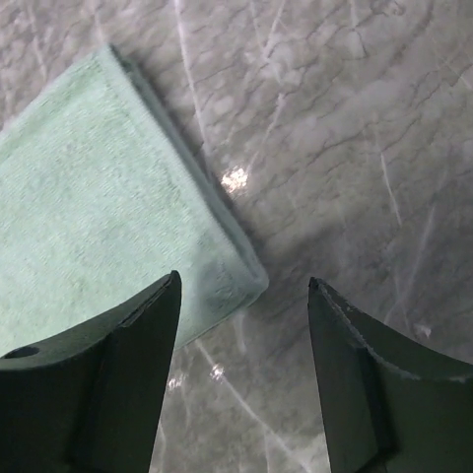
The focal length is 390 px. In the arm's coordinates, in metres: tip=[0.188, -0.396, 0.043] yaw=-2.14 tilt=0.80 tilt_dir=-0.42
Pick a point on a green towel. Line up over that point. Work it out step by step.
Green towel: pixel (88, 201)
Where the gripper would land: (251, 276)
Gap right in the image ≈ -0.074 m
Gap up in the image ≈ 0.031 m
Image right, in the arm's axes = (cos(yaw), sin(yaw)) = (cos(-2.14), sin(-2.14)) = (-0.539, -0.842)
Image up, in the arm's axes = (-sin(yaw), cos(yaw)) = (0.842, -0.539)
Move = gap right × image right + gap up × image up = -0.074 × (-0.539, -0.842) + 0.031 × (0.842, -0.539) = (0.066, 0.046) m
Target = tip + move = (0.188, -0.396) + (0.066, 0.046) = (0.254, -0.350) m
Distance to move = √(0.066² + 0.046²) = 0.080 m
Lined up already (within 0.02 m)? 0.080 ≥ 0.02, so no
